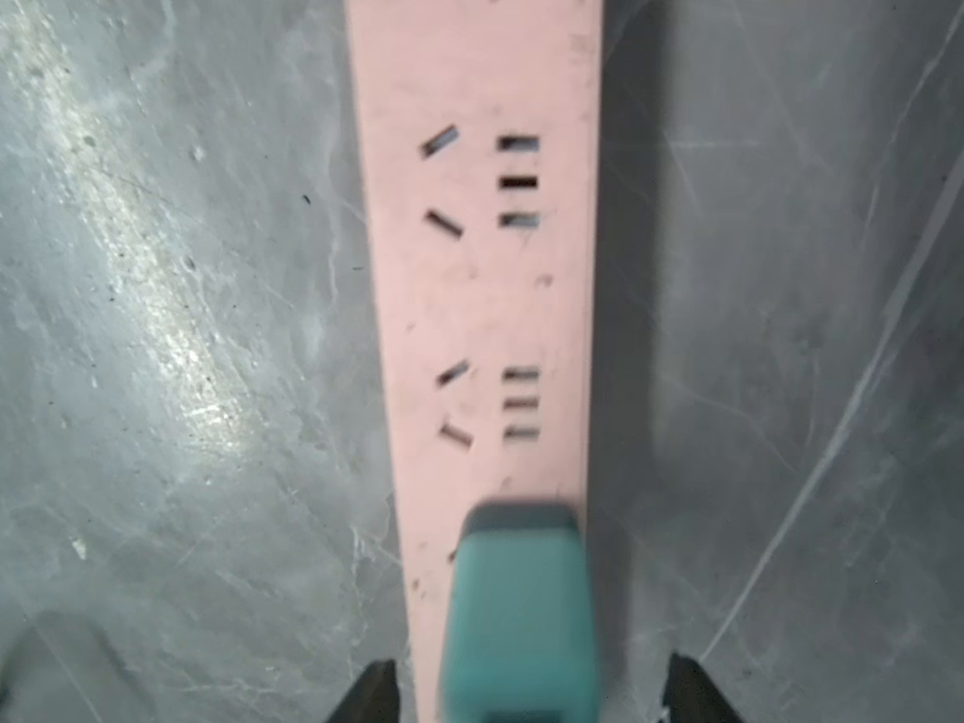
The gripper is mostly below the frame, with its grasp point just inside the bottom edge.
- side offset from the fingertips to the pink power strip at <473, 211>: 9 millimetres to the left.
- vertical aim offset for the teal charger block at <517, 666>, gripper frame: 5 millimetres up.
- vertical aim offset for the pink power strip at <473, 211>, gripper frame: 71 millimetres up.
